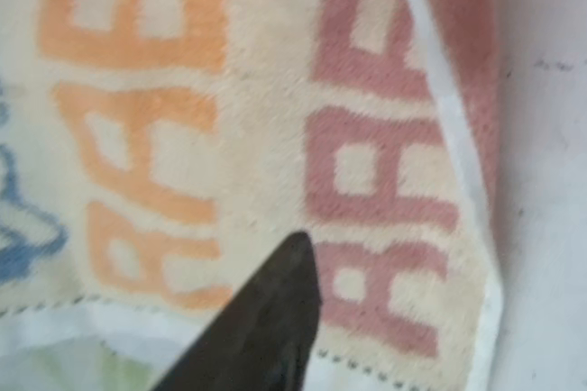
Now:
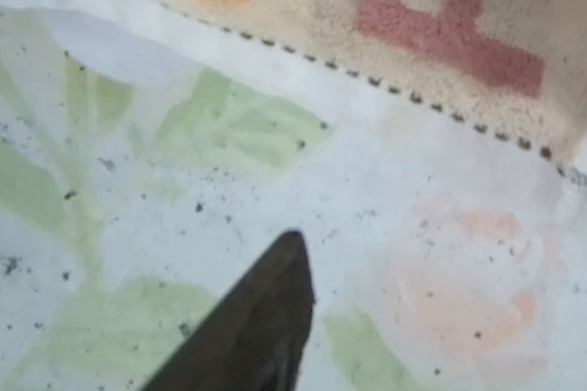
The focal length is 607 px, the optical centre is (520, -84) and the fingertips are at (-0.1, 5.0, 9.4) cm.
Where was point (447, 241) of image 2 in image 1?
out of view
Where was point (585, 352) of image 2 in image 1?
out of view
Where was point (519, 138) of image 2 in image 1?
[426, 390]
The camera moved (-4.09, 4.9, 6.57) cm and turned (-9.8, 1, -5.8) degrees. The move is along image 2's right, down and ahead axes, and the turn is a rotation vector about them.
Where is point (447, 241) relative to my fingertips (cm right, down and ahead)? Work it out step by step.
Same point in image 1: out of view, so can't triangulate
Estimated depth ≈ 13.7 cm
Right of the camera ≈ -1.6 cm
Down from the camera ≈ 6.8 cm
From the fingertips = (right, down, depth) − fingertips = (-1.6, 6.8, 13.7) − (-0.1, 5.0, 9.4) = (-1.5, 1.8, 4.3) cm
Between the fingers? no
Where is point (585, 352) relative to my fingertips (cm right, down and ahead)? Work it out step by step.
Same point in image 1: out of view, so can't triangulate
Estimated depth ≈ 13.5 cm
Right of the camera ≈ 1.5 cm
Down from the camera ≈ 9.0 cm
From the fingertips = (right, down, depth) − fingertips = (1.5, 9.0, 13.5) − (-0.1, 5.0, 9.4) = (1.6, 4.0, 4.1) cm
Between the fingers? no
